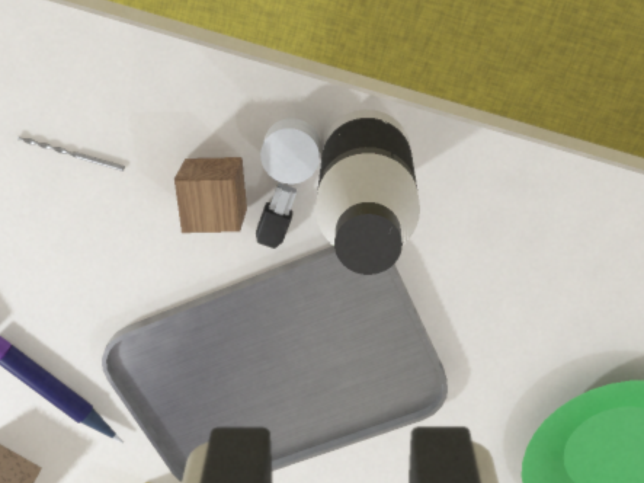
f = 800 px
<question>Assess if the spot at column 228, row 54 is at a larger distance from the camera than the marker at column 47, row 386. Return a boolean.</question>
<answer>False</answer>
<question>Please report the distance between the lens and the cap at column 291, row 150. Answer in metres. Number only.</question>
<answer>0.441</answer>
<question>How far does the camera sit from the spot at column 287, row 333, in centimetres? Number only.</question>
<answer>51.3</answer>
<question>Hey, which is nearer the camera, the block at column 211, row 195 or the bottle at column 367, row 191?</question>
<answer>bottle</answer>
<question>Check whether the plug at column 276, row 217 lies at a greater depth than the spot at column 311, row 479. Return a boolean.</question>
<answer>False</answer>
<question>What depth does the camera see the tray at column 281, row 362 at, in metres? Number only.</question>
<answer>0.523</answer>
